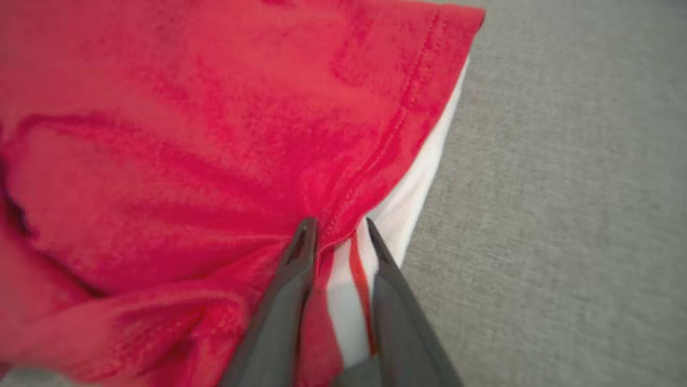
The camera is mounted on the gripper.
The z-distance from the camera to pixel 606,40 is 11.7 centimetres.
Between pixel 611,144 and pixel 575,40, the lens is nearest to pixel 611,144.
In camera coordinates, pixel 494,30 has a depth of 12.4 centimetres.
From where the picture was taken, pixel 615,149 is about 9.4 centimetres away.
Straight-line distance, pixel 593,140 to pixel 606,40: 6.5 centimetres.
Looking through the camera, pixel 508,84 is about 11.0 centimetres away.
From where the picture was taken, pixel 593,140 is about 9.6 centimetres away.
